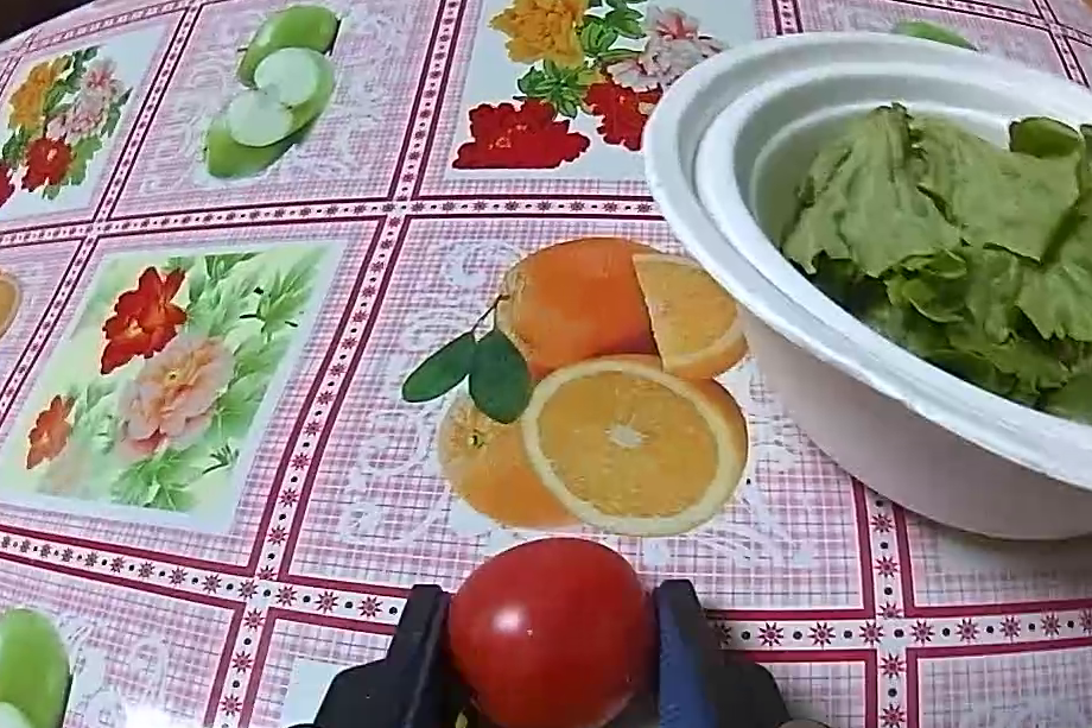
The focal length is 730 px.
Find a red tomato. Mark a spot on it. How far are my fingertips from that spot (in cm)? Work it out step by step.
Where the fingertips would meet: at (553, 619), depth ≈ 12.9 cm
Red tomato: at (548, 634), depth ≈ 10.2 cm
Forward = object depth - fingertip depth = 10.2 - 12.9 = -2.7 cm
Right of the fingertips ≈ -0.1 cm
Down from the fingertips ≈ -0.5 cm
Distance = √(forward² + right² + down²) = √((-2.7)² + (-0.1)² + (-0.5)²) = 2.7 cm
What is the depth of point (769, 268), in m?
0.104
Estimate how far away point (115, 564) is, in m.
0.147
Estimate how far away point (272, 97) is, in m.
0.235
